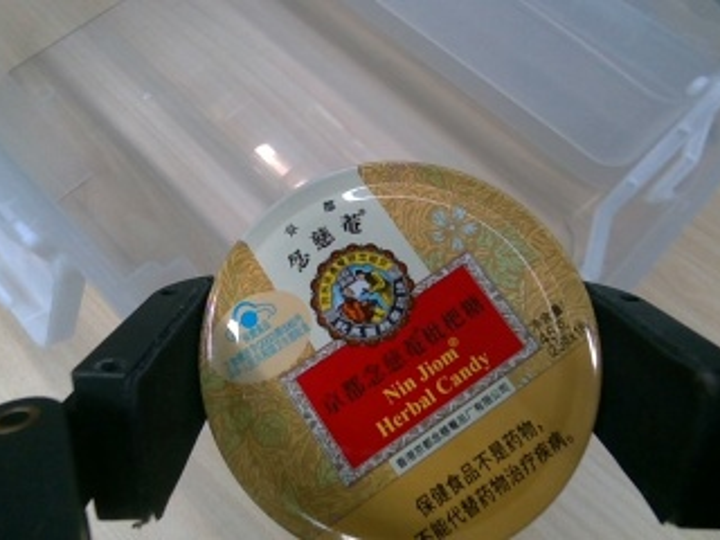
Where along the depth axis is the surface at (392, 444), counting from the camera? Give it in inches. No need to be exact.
3 inches

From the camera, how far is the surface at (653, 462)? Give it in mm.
73 millimeters

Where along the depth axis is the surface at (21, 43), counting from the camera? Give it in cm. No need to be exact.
29 centimeters

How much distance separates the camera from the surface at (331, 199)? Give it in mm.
76 millimeters

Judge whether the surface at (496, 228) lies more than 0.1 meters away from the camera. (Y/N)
N

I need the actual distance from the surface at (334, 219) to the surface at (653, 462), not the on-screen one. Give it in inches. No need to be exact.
2 inches

